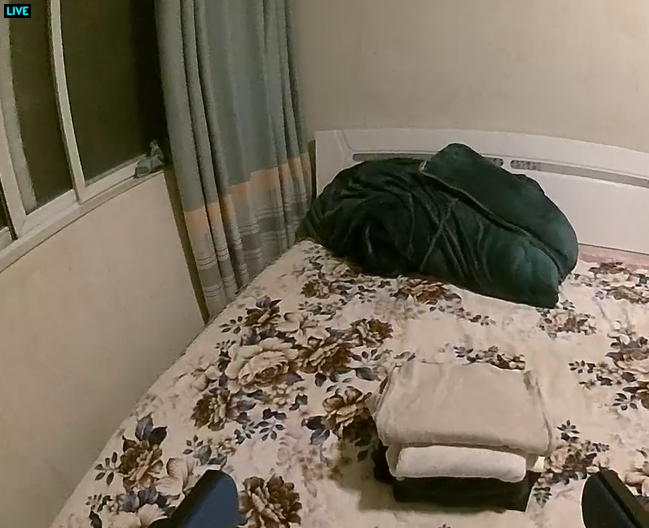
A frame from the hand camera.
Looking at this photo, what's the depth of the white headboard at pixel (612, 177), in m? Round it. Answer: 1.7
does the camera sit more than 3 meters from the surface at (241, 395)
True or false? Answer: False.
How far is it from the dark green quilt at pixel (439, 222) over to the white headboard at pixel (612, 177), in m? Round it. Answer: 1.0
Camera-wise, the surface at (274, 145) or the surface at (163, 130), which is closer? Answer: surface at (163, 130)
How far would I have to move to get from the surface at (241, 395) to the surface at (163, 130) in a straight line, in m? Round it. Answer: 1.1
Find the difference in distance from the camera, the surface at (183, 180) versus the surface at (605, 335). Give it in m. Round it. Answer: 0.4
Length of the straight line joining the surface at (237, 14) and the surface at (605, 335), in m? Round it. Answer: 1.9
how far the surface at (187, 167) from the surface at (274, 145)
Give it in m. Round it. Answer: 0.6
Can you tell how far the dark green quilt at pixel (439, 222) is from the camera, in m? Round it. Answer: 1.5
